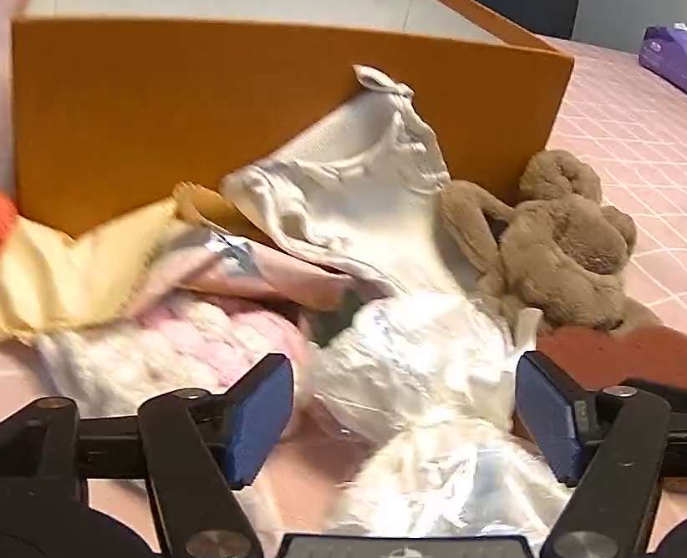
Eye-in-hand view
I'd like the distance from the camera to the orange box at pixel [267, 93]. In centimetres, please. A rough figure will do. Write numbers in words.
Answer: Twenty-seven centimetres
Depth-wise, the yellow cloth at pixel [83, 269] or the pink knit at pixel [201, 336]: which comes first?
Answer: The pink knit
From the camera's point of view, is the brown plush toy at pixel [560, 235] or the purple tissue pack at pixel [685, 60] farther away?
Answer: The purple tissue pack
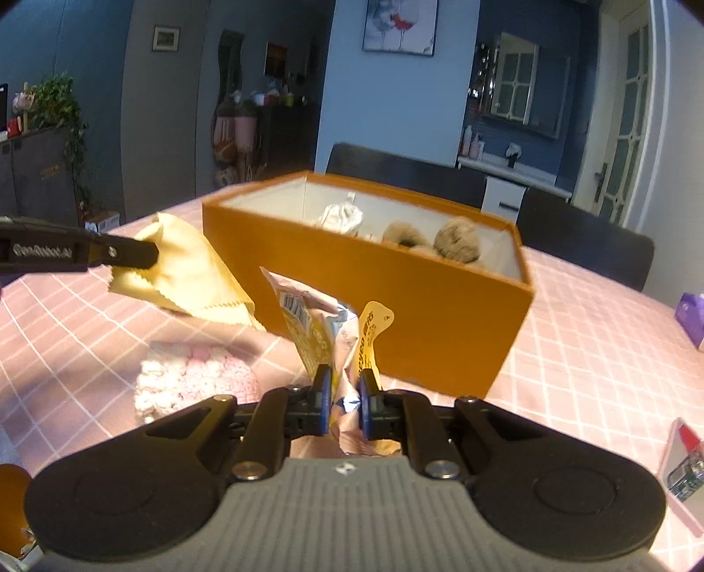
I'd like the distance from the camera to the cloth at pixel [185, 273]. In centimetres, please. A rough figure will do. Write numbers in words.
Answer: Twenty centimetres
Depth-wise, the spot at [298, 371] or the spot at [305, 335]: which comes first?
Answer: The spot at [305, 335]
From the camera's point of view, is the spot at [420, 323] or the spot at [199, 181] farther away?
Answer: The spot at [199, 181]
